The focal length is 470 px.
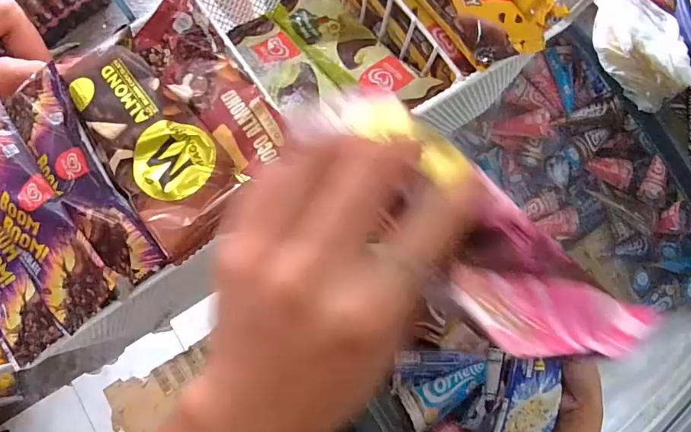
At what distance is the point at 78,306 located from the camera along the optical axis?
0.799ft

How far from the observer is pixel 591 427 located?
368mm

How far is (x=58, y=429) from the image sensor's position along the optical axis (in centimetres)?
119.6

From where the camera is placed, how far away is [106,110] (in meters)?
0.269

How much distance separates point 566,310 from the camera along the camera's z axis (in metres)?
0.142

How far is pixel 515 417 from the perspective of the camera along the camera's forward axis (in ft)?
1.189

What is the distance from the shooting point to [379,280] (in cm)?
13.7

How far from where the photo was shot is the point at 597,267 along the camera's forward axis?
753 mm

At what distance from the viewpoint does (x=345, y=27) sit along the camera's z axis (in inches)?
15.62
